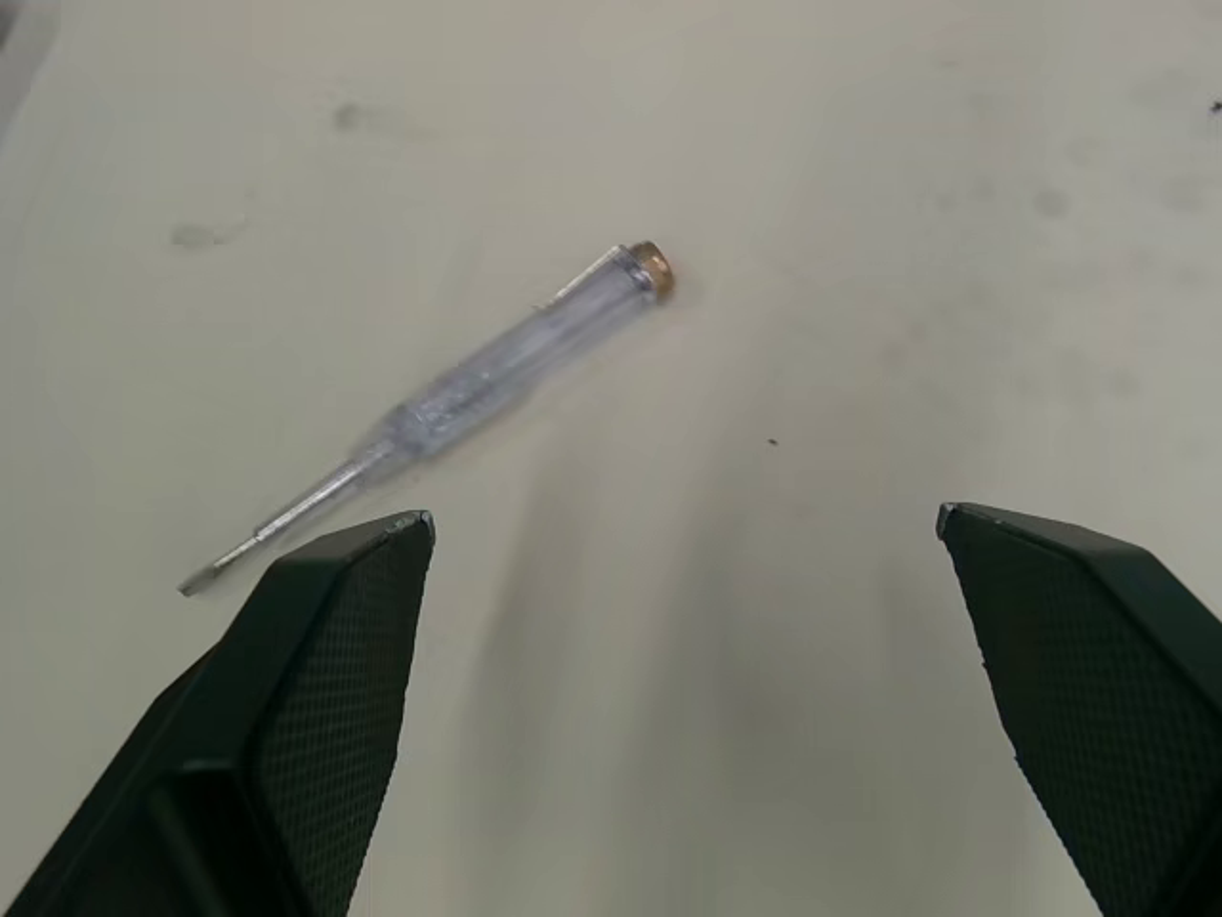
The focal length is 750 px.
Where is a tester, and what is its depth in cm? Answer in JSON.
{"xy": [478, 384], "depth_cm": 18.0}
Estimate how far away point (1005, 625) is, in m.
0.087
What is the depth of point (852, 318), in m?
0.168
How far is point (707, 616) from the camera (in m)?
0.149
